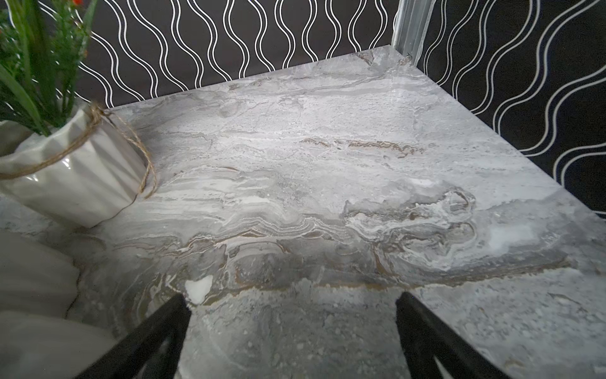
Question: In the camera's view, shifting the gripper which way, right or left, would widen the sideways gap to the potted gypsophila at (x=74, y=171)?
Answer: right

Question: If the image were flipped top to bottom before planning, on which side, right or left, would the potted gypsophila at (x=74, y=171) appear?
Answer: left

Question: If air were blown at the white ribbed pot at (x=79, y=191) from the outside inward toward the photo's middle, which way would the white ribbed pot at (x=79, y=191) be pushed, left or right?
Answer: right

